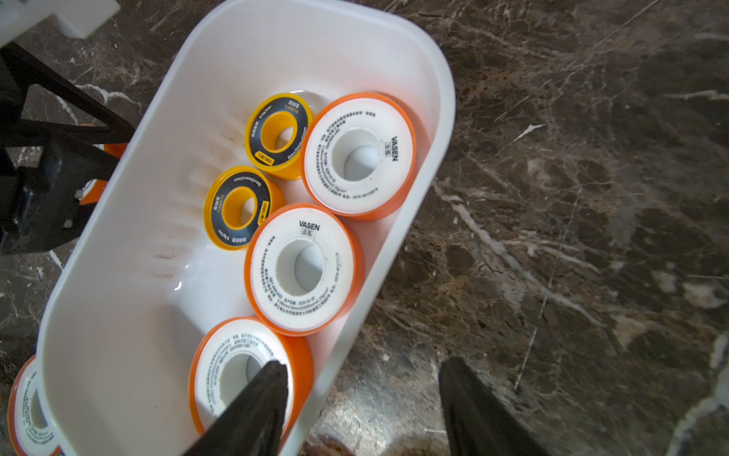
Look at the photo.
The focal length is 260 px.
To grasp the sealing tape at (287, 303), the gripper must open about 7.5 centimeters.
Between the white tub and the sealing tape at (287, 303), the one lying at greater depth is the white tub.
